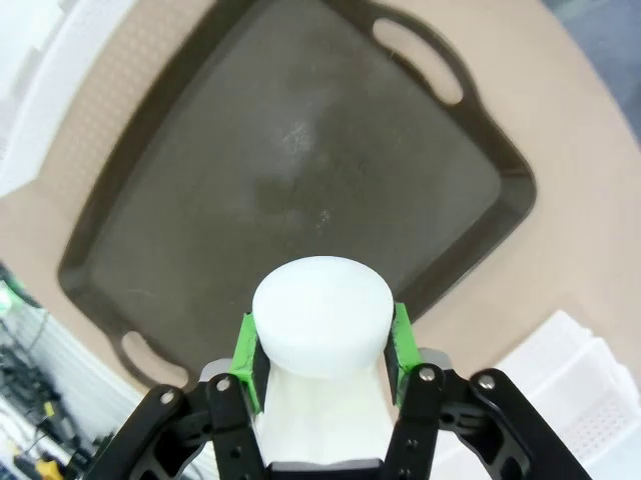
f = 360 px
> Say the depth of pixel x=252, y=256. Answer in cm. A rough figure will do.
31 centimeters.
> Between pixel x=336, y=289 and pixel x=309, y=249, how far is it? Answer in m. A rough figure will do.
Straight line: 0.18 meters.
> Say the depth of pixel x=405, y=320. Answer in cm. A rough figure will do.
The camera is 13 centimeters from pixel x=405, y=320.
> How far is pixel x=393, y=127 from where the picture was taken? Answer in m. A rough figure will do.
About 0.26 meters.
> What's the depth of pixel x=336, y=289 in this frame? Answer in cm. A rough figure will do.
That's 13 centimeters.
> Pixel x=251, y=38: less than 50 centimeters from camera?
yes
